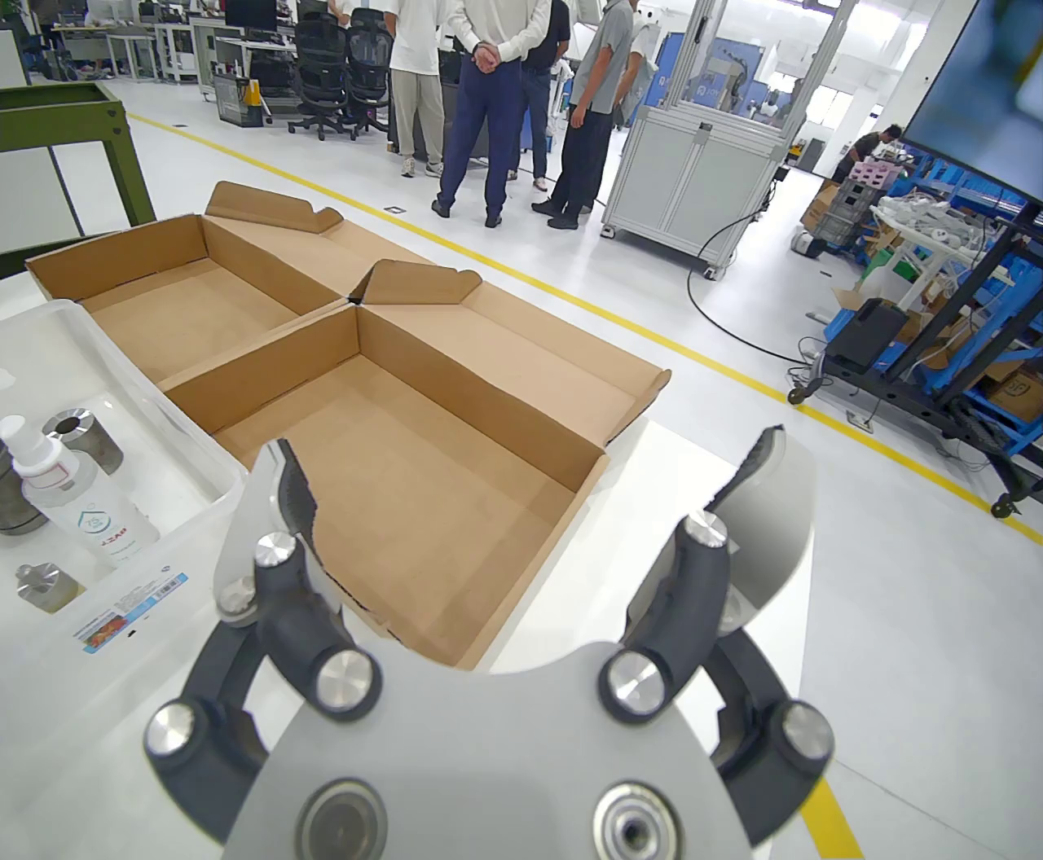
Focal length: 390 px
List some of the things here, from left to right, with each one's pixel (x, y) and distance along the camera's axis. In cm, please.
1. open cardboard box: [175, 295], 50.2 cm
2. black office chair: [320, 76], 322.1 cm
3. black office chair: [370, 43], 324.6 cm
4. open cardboard box: [446, 429], 42.5 cm
5. white machine cabinet: [691, 178], 249.2 cm
6. open cardboard box: [820, 204], 365.4 cm
7. pink crate: [882, 175], 317.0 cm

